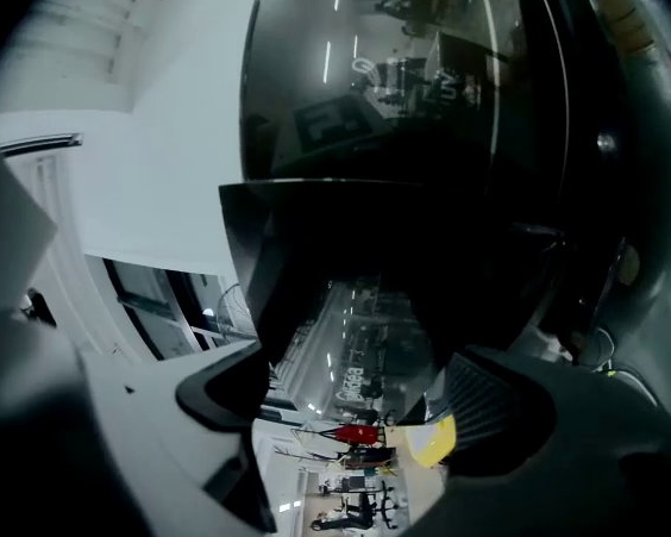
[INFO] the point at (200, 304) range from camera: 1.87 m.
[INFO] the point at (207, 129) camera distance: 0.69 m.
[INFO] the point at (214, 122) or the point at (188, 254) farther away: The point at (188, 254).
